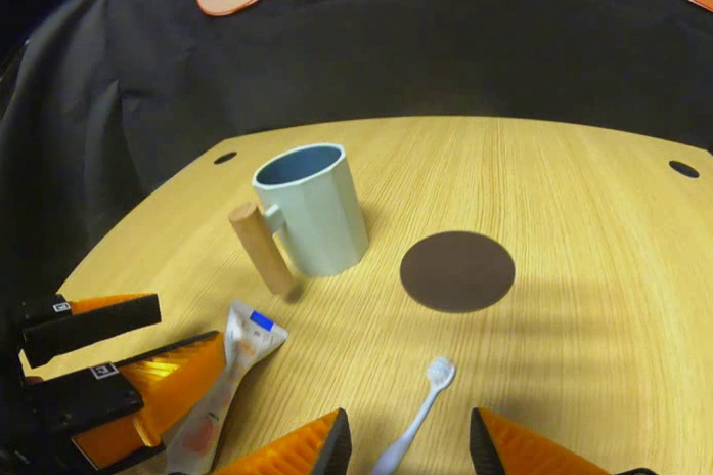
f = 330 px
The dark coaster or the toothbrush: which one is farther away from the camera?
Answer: The dark coaster lies farther out.
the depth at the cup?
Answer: It's 8.0 inches away.
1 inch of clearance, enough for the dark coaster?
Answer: No.
